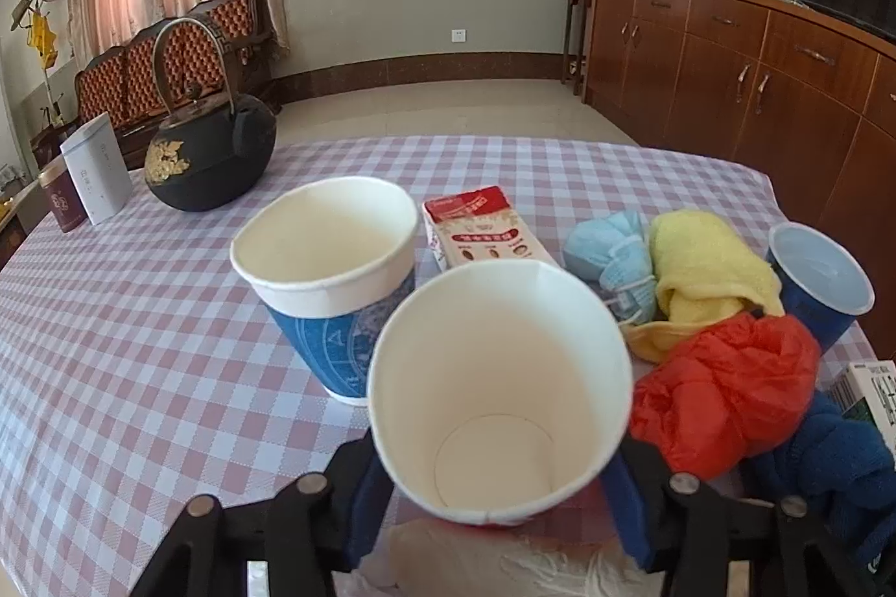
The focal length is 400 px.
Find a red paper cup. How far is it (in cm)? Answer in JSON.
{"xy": [500, 383], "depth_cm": 13.0}
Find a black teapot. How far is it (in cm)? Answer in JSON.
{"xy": [209, 156], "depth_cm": 25.5}
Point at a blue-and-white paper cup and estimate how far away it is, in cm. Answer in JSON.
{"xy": [332, 279], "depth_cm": 11.1}
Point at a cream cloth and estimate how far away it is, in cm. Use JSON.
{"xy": [520, 584], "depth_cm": 9.3}
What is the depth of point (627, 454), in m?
0.088
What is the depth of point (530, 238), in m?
0.210
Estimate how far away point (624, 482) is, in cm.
8.1
